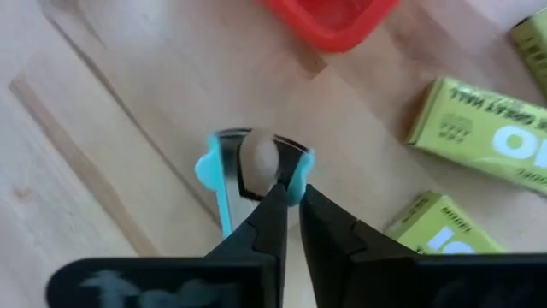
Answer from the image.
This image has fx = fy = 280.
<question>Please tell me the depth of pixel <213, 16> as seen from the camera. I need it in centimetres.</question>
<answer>13.0</answer>
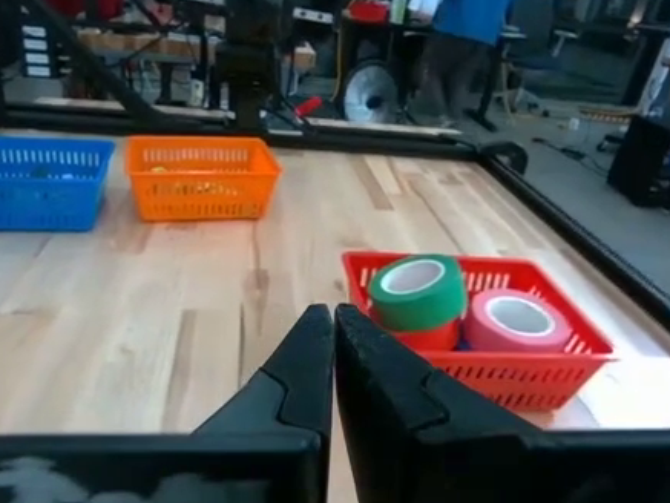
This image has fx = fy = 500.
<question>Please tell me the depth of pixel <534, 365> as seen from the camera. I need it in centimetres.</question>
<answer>30.1</answer>
